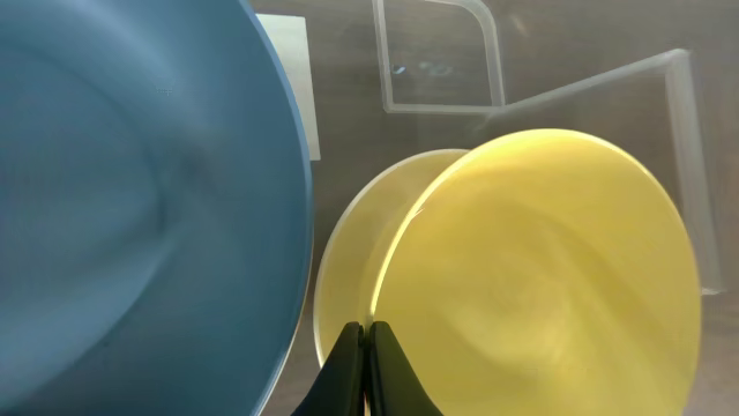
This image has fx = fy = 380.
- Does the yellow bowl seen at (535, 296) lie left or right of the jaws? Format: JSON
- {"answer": "right"}
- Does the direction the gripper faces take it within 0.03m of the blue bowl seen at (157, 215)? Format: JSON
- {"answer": false}
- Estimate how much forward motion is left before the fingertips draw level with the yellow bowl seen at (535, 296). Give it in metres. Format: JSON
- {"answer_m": 0.049}
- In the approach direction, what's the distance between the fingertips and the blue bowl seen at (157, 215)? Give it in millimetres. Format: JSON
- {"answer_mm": 48}
